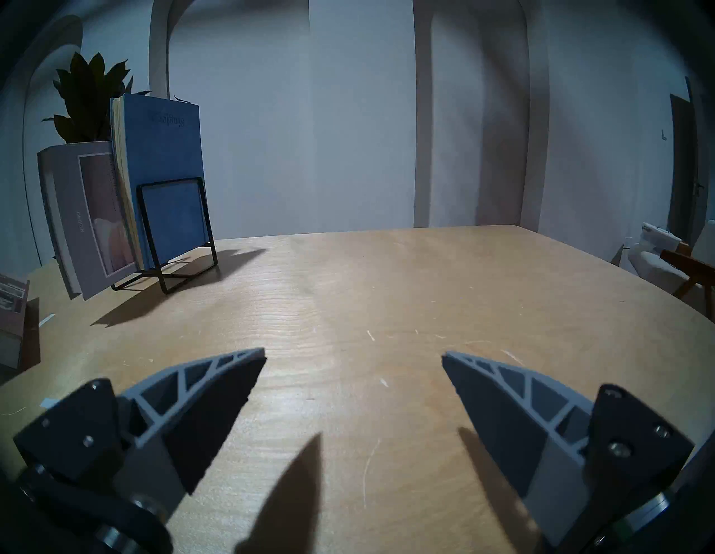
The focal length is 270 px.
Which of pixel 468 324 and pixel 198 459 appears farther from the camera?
pixel 468 324

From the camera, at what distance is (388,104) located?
123.6 centimetres

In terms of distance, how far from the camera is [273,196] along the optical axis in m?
1.505

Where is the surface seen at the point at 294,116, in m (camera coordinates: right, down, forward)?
(-0.311, -0.850, 1.367)

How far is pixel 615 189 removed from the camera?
1483mm

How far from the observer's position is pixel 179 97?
126.6cm

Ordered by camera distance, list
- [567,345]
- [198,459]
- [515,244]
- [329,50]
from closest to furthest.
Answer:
[198,459]
[567,345]
[515,244]
[329,50]

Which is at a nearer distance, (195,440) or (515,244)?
(195,440)

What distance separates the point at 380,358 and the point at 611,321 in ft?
0.803

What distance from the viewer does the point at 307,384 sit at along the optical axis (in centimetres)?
19.0

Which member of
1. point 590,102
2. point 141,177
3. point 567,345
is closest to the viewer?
point 567,345

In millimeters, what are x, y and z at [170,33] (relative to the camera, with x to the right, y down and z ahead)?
(-997, -1333, 1120)

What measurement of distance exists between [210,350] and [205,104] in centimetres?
160.0

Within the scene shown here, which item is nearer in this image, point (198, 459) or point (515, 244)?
point (198, 459)

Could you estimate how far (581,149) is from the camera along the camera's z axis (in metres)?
1.377

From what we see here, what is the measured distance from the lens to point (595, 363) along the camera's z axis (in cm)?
18.5

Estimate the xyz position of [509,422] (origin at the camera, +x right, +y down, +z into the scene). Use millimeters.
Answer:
(46, 43, 73)

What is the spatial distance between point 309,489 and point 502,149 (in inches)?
75.02

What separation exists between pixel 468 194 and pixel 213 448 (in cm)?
180.4

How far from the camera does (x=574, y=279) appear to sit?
33.1cm

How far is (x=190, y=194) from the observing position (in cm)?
37.5

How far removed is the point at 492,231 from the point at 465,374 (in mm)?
558

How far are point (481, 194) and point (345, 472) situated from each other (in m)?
1.801
